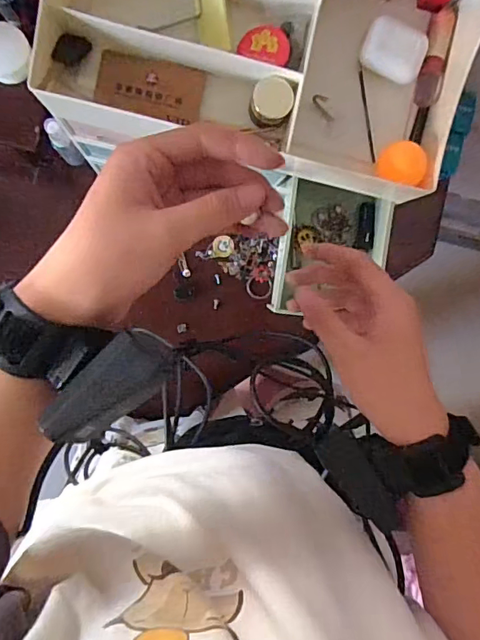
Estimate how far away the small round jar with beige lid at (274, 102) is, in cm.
38.7
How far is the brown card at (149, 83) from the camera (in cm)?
39.9
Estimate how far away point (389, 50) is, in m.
0.39
